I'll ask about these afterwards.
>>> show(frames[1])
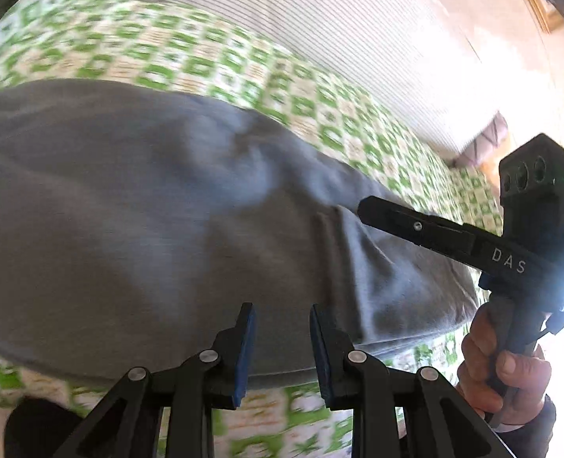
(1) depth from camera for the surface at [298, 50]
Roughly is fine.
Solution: 420 mm
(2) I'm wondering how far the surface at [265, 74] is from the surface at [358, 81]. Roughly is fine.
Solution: 274 mm
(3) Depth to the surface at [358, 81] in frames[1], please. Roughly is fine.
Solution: 486 mm
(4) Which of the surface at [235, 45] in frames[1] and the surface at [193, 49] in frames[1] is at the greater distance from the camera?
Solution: the surface at [235, 45] in frames[1]
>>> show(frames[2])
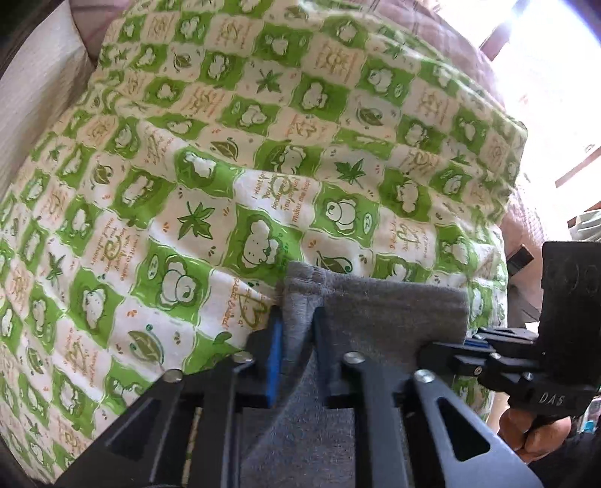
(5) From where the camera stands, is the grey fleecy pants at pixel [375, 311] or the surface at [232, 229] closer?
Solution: the grey fleecy pants at pixel [375, 311]
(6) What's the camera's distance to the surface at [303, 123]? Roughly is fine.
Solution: 201 mm
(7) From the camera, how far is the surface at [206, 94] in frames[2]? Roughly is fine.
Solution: 186 mm
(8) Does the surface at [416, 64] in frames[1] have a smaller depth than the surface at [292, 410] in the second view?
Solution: no
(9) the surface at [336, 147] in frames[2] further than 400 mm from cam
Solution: no
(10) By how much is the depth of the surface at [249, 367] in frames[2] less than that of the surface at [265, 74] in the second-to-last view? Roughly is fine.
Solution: 266 mm
